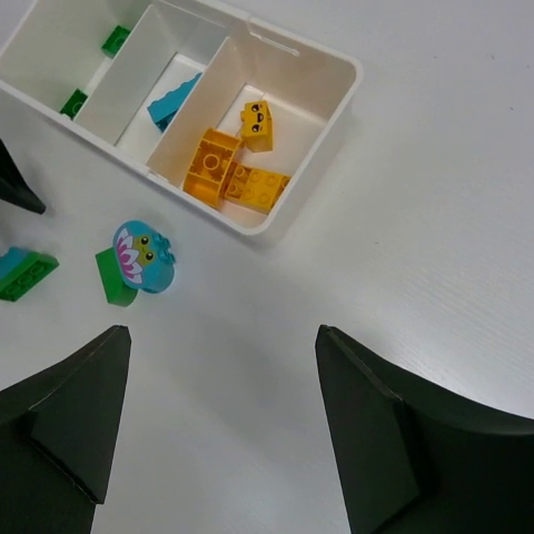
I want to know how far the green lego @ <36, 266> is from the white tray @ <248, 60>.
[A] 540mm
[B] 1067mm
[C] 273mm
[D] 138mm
C
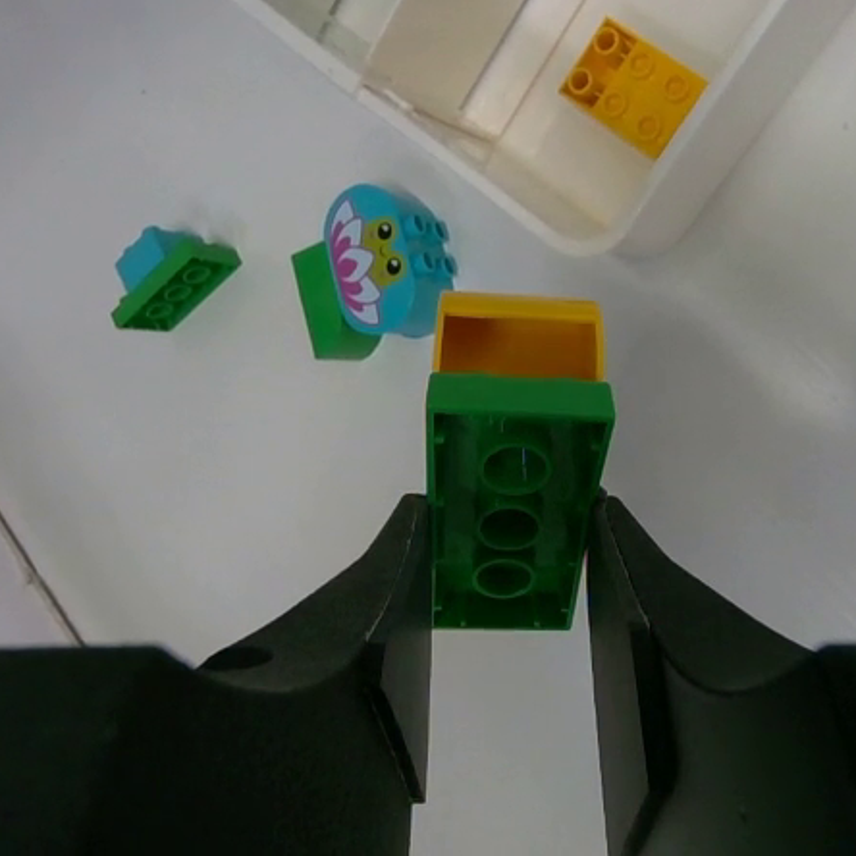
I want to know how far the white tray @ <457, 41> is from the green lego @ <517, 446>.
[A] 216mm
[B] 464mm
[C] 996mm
A
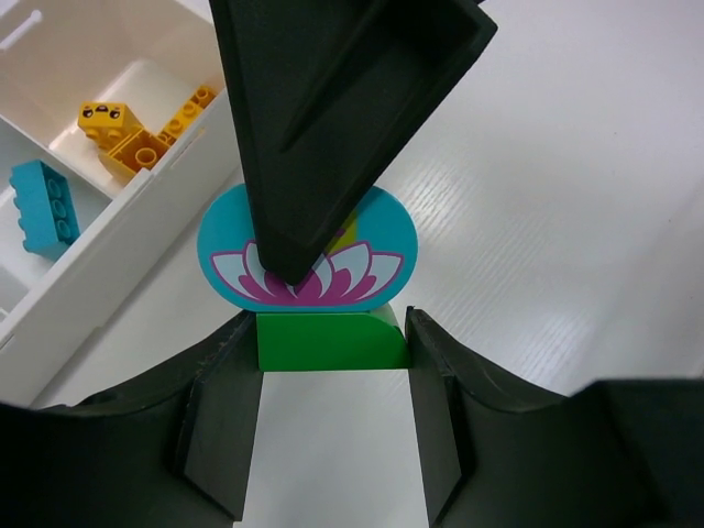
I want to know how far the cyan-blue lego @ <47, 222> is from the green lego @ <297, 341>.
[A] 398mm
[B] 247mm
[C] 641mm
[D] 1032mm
B
